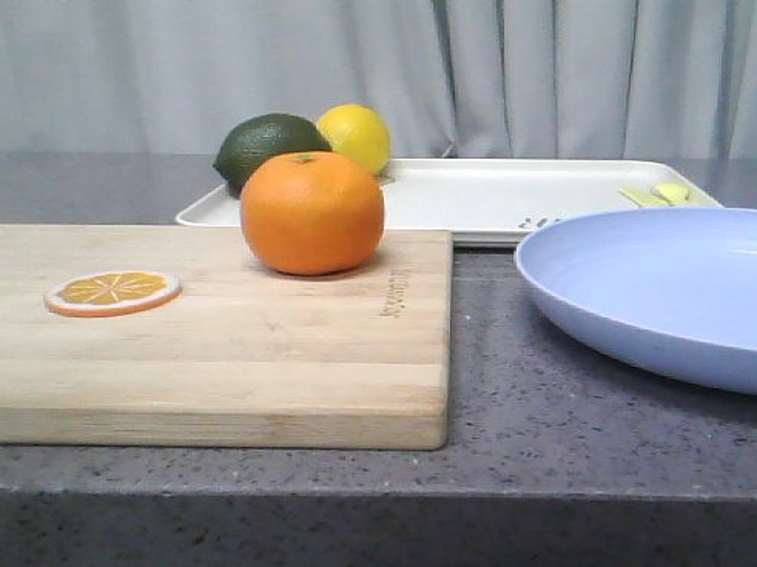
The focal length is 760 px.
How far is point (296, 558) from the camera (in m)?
0.254
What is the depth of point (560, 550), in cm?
25.1
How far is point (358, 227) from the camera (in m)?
0.378
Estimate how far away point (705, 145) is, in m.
0.833
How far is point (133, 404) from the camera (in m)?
0.261
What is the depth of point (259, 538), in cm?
25.0
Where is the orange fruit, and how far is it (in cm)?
(304, 213), 36.2 cm
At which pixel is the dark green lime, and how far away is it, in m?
(255, 140), 0.584 m
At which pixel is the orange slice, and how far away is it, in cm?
(76, 302), 33.4 cm
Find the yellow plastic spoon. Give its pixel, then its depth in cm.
(672, 193), 60.1 cm
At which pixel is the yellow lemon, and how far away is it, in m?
(352, 131), 0.638 m
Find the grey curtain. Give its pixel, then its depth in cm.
(446, 79), 79.9 cm
